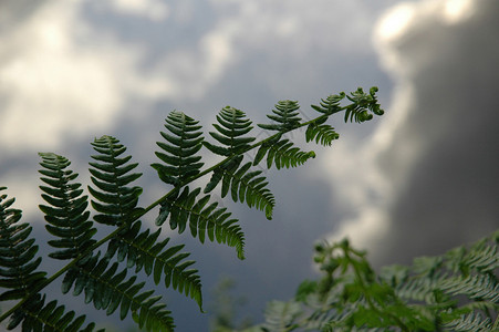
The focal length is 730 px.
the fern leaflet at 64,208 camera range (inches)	21.8
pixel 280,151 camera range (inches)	23.3
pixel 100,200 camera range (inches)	22.1
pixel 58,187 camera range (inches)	21.7
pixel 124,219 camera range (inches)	22.0
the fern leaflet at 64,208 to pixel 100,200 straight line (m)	0.027
